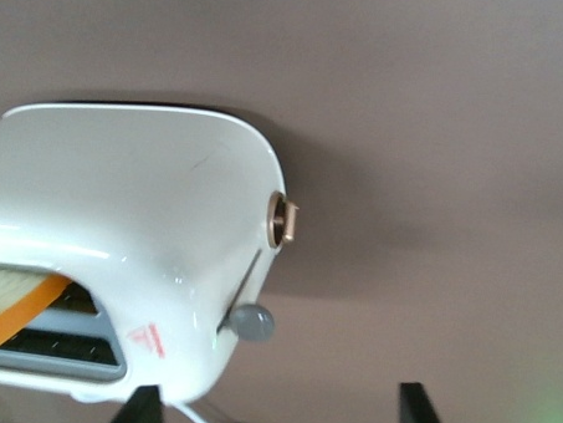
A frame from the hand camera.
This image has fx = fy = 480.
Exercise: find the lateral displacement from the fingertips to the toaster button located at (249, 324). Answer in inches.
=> 1.0 inches to the left.
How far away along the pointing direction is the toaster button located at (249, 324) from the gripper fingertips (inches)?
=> About 3.7 inches.
